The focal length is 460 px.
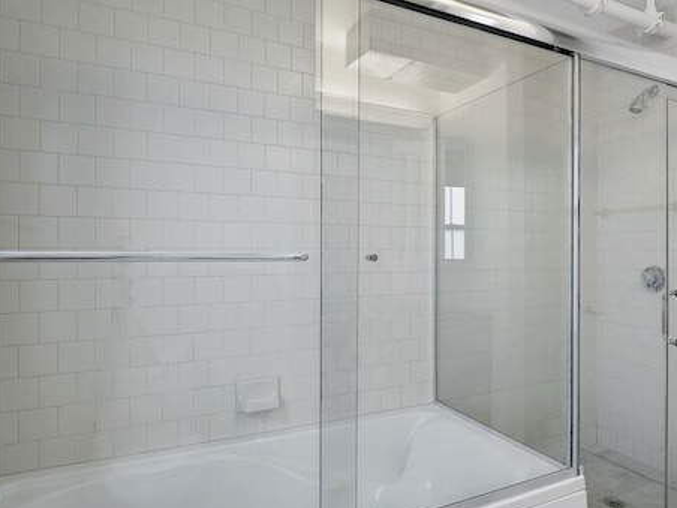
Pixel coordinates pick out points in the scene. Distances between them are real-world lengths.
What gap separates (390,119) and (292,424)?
123 centimetres

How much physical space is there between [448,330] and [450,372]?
0.20 meters

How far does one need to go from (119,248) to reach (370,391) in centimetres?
107

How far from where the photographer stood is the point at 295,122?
6.42 feet

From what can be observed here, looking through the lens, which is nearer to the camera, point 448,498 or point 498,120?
point 448,498

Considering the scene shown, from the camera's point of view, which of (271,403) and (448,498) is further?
(271,403)

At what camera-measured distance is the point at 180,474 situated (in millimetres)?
1716

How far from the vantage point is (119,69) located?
5.53ft

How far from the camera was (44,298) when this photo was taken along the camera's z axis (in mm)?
1624

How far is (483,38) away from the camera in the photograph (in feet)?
5.20

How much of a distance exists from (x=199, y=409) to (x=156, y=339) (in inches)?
12.3

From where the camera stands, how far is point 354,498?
1323mm

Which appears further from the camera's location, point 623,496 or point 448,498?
point 623,496

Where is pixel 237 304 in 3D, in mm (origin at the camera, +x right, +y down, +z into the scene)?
(-387, 203, 1878)

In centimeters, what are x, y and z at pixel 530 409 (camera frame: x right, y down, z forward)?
(78, 63, 178)

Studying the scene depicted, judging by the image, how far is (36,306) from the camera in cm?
162

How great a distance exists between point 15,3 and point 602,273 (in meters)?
2.26

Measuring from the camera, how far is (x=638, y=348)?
6.35 ft

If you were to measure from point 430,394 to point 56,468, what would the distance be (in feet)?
4.69

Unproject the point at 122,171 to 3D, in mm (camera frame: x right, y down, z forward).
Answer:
(-742, -285, 1721)

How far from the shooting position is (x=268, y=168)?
195cm
